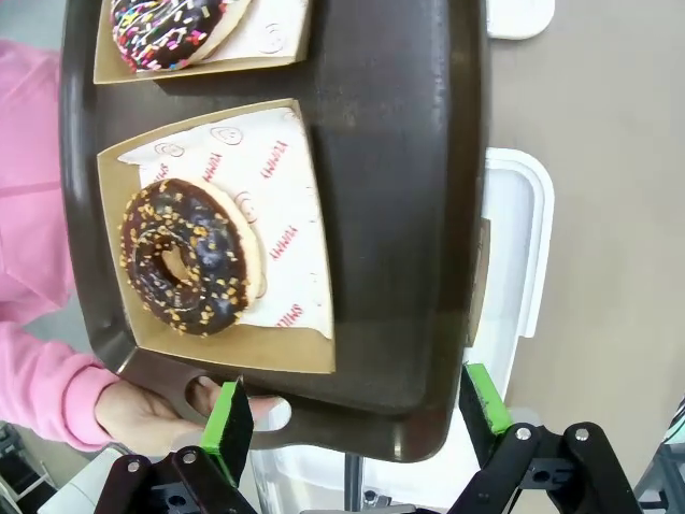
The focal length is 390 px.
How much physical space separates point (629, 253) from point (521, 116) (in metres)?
0.179

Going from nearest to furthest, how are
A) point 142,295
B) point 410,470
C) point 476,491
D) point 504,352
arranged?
1. point 476,491
2. point 142,295
3. point 504,352
4. point 410,470

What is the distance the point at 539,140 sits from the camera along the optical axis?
0.325 m

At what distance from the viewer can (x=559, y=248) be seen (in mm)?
345

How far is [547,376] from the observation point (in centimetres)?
38.1

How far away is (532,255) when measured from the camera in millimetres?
332

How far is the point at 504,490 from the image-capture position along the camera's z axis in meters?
0.071

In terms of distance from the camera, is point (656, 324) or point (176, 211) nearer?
point (176, 211)

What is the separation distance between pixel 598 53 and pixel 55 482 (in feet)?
17.783

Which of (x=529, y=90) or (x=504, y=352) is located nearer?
(x=529, y=90)

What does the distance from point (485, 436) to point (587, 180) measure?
318 mm

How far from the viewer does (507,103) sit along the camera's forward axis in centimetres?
32.5

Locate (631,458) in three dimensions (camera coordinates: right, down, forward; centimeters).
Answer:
(39.3, 27.2, 37.0)

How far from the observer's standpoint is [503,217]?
0.346 meters

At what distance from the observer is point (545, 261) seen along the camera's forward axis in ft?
1.076

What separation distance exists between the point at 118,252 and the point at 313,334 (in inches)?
5.12

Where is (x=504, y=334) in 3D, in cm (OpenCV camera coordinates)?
(16.8, 8.0, 37.4)

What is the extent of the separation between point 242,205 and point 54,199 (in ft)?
1.161

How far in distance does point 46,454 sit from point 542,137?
15.696 feet

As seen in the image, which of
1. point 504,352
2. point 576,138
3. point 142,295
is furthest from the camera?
point 504,352

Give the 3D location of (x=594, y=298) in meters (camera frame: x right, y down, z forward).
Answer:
(0.262, 0.042, 0.345)

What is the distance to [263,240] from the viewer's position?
0.635 ft
